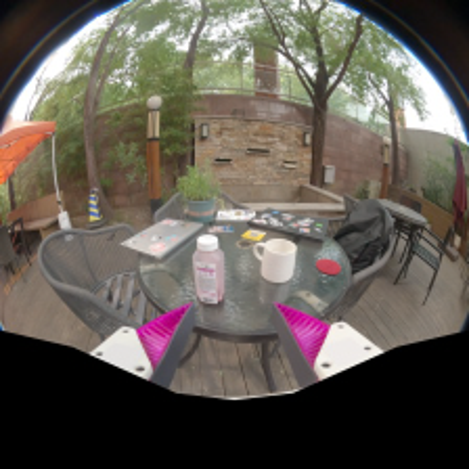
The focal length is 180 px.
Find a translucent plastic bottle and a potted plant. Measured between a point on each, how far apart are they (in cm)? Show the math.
Translucent plastic bottle: at (208, 260), depth ~ 35.9 cm
Potted plant: at (199, 187), depth ~ 80.3 cm
Offset across the image ~ 28.4 cm
Depth offset = 80.3 - 35.9 = 44.4 cm
Total distance = sqrt(offset across the image**2 + depth offset**2) = sqrt(28.4**2 + 44.4**2) = 52.7 cm
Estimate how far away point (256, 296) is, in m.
0.427
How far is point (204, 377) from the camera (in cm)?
81.0
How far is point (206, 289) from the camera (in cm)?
38.4
